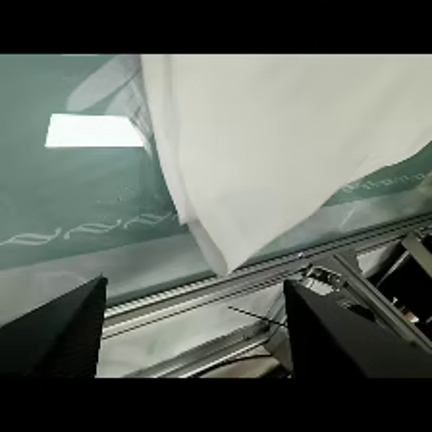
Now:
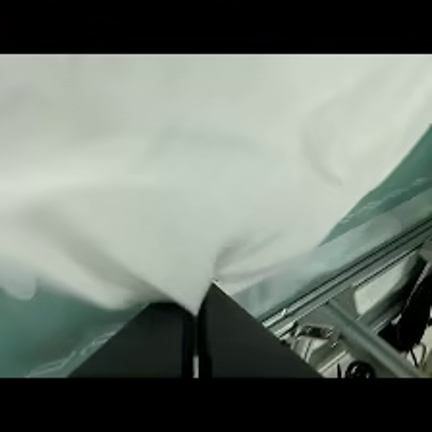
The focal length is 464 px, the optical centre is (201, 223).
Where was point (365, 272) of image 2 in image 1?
[364, 243]
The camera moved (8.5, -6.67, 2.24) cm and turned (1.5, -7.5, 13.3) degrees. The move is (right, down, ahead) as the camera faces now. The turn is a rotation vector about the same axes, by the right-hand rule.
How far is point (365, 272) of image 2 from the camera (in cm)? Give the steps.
Match in image 1: (364, 243)
Lens distortion: small
With the camera's turn undone = (364, 243) rotated by (-1.5, 7.5, -13.3) degrees = (437, 209)
Shift in x = 437 - 365 = 72 px
Pixels from centre = 437 - 201 = 236 px
Depth = (focal length * move right - pixels from centre * move ahead) / shift = (464 * 8.5 - 236 * 2.24) / 72 = (3944 - 528.64) / 72 = 3415.36 / 72 = 47.4 cm
